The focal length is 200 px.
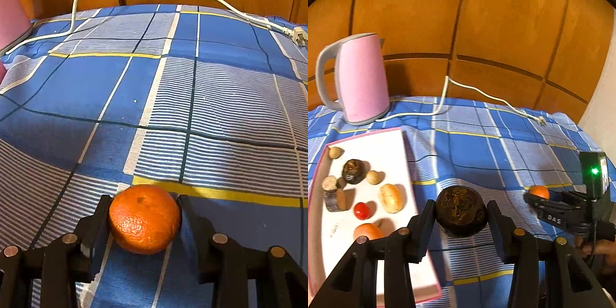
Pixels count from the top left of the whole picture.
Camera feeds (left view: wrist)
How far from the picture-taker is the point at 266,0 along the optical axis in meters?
0.274

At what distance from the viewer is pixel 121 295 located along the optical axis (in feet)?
0.308

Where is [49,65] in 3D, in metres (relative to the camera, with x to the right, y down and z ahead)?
(-0.142, -0.122, 0.229)

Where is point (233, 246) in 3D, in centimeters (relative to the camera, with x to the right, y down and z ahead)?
(3.3, 3.9, 7.3)

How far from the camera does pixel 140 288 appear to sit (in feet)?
0.317

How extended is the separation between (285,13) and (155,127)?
417 mm

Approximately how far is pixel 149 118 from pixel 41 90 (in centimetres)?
14.0

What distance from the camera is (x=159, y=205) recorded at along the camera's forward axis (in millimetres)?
99

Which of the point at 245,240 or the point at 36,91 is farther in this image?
the point at 36,91

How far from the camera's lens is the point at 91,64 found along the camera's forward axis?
221mm

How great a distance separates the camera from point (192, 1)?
1.057 ft

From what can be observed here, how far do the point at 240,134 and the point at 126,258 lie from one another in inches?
4.92

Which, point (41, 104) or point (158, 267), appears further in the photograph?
point (41, 104)

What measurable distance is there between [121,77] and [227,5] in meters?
0.260

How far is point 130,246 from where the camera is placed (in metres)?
0.093

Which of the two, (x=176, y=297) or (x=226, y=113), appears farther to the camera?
(x=226, y=113)

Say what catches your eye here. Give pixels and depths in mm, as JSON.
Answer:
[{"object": "orange tangerine", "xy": [144, 218], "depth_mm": 93}, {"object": "loose plug", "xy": [298, 34], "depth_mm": 227}, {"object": "cloth", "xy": [213, 115], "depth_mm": 165}]

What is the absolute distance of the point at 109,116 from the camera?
17.2 cm
